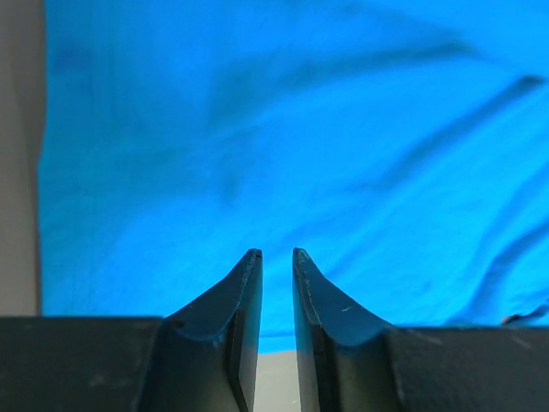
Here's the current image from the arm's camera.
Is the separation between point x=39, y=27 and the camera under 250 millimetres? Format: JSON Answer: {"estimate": true}
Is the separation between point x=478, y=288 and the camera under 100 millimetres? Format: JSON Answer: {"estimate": false}
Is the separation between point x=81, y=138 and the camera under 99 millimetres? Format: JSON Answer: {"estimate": false}
